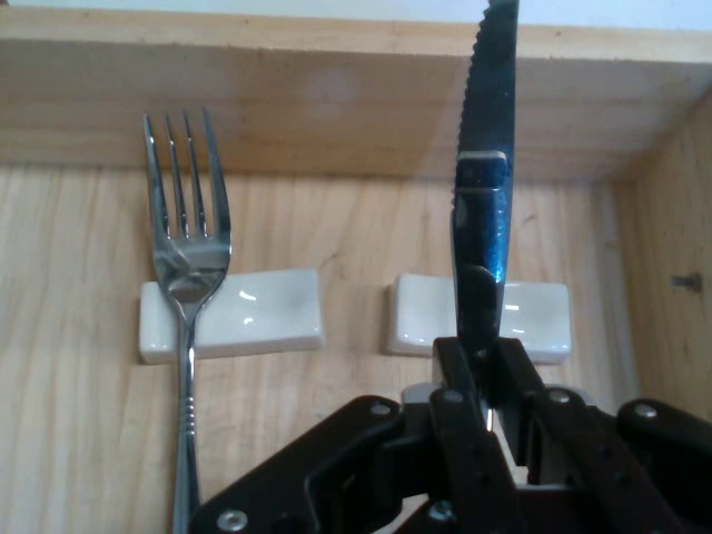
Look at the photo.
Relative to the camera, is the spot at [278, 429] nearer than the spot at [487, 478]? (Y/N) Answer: N
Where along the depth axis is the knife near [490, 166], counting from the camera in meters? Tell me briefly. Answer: The knife near [490, 166] has a depth from the camera of 0.162 meters.
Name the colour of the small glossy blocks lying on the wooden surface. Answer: The small glossy blocks are white.
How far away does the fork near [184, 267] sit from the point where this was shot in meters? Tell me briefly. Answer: The camera sees the fork near [184, 267] at a depth of 0.273 meters.
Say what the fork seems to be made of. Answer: The fork seems to be made of shiny metal.
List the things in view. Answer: A fork, a serrated knife, glossy white rests, a wooden box or tray and a black robot gripper are in view.
